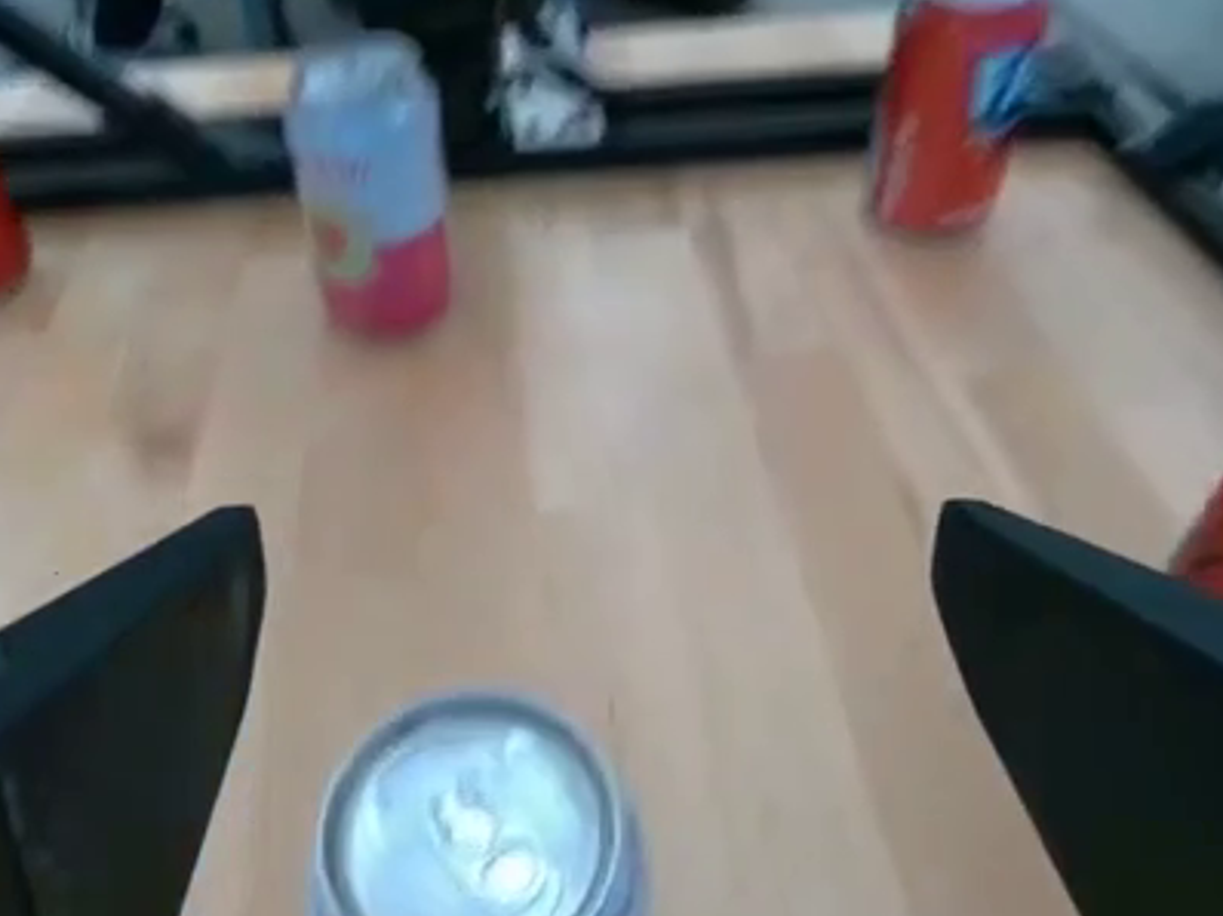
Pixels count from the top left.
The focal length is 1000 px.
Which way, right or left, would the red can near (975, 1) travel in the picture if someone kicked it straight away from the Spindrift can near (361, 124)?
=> right
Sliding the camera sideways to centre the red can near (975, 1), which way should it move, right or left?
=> right
